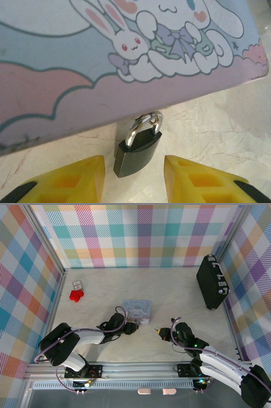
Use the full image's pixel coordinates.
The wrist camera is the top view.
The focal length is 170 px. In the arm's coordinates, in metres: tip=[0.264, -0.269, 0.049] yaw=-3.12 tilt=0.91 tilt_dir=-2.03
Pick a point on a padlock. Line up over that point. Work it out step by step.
Padlock: at (137, 150)
Where the gripper would land: (125, 164)
Error right in the picture ≈ 0.004 m
Error up in the picture ≈ 0.008 m
Picture right, in the arm's axes = (cos(yaw), sin(yaw)) = (cos(-3.12), sin(-3.12)) = (-1.000, -0.022)
Picture up, in the arm's axes = (-sin(yaw), cos(yaw)) = (0.022, -1.000)
Move = error right × picture right + error up × picture up = 0.004 × (-1.000, -0.022) + 0.008 × (0.022, -1.000) = (-0.004, -0.008) m
Target = tip + move = (0.264, -0.269) + (-0.004, -0.008) = (0.260, -0.277) m
Distance to move = √((-0.004)² + (-0.008)²) = 0.009 m
Lined up before the move (within 0.02 m)? 0.009 < 0.02, so yes
